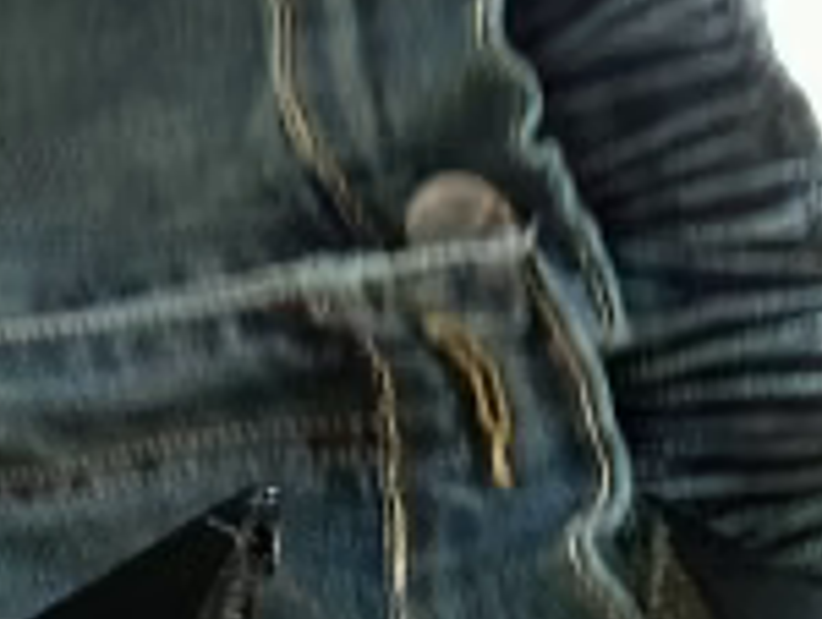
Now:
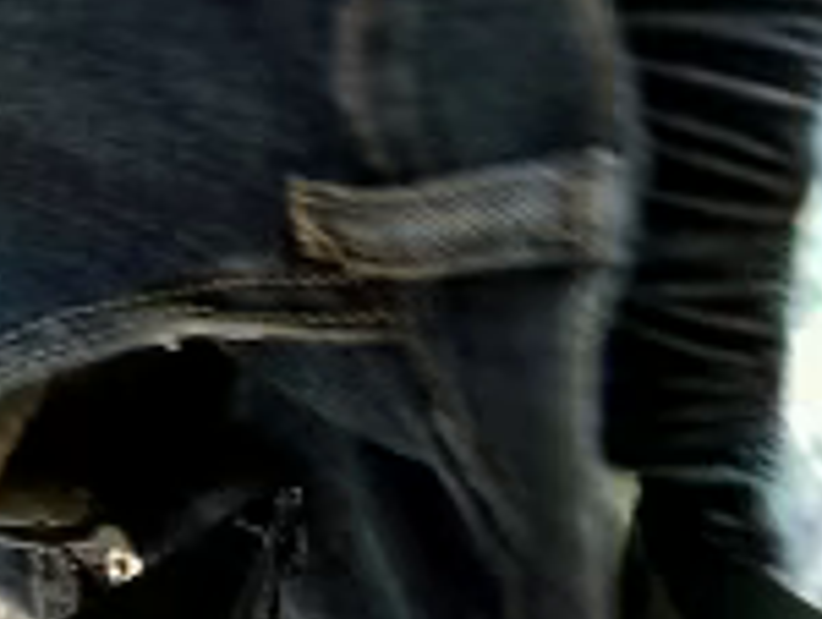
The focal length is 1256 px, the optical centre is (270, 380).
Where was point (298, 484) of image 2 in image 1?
moved
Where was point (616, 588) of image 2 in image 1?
on the gripper
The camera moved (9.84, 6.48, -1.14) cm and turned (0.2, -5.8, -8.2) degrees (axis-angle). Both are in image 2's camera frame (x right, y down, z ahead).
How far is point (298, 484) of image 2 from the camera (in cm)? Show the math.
In image 1: it moved, so can't triangulate
Estimated depth ≈ 17.5 cm
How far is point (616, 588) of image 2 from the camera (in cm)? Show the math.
In image 1: it moves with the camera, so can't triangulate
Estimated depth ≈ 15.5 cm
